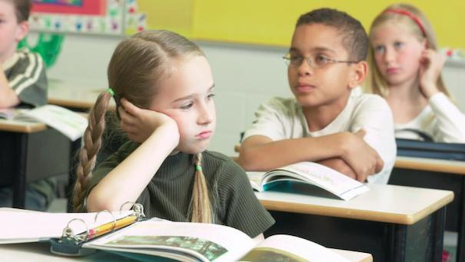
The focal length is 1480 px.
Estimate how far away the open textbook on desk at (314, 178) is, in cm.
369.7
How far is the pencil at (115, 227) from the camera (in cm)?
222.7
